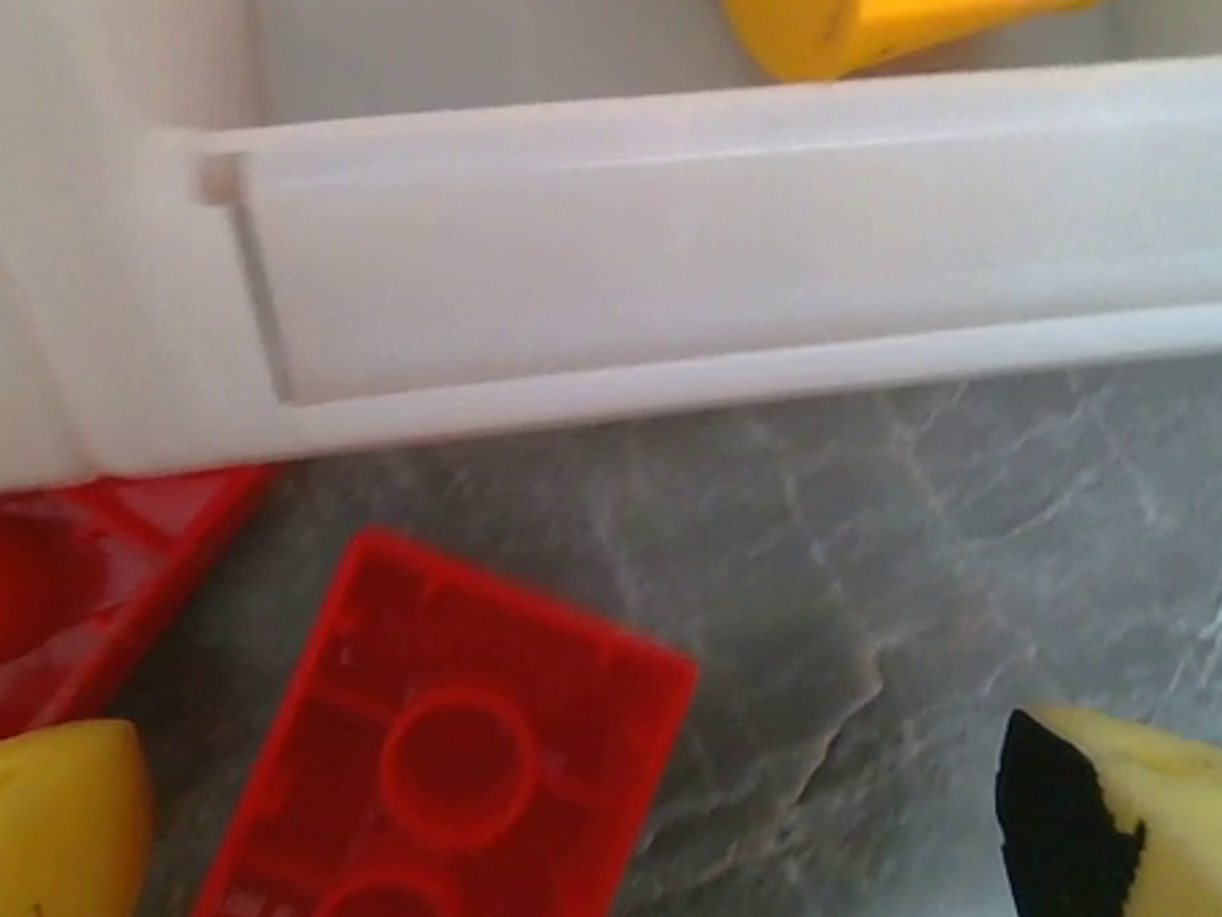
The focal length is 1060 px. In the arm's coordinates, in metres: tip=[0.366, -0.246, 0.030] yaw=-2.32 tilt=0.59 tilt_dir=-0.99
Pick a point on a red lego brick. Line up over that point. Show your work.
Red lego brick: at (457, 775)
Going straight down, the gripper lands at: (577, 763)
Error right in the picture ≈ -0.011 m
Error up in the picture ≈ 0.000 m
Picture right, in the arm's axes = (cos(yaw), sin(yaw)) = (cos(-2.32), sin(-2.32)) = (-0.681, -0.732)
Picture up, in the arm's axes = (-sin(yaw), cos(yaw)) = (0.732, -0.681)
Move = error right × picture right + error up × picture up = -0.011 × (-0.681, -0.732) + 0.000 × (0.732, -0.681) = (0.007, 0.008) m
Goal = tip + move = (0.366, -0.246) + (0.007, 0.008) = (0.373, -0.238) m
Distance to move = √(0.007² + 0.008²) = 0.011 m
Lined up already (within 0.02 m)? 0.011 < 0.02, so yes
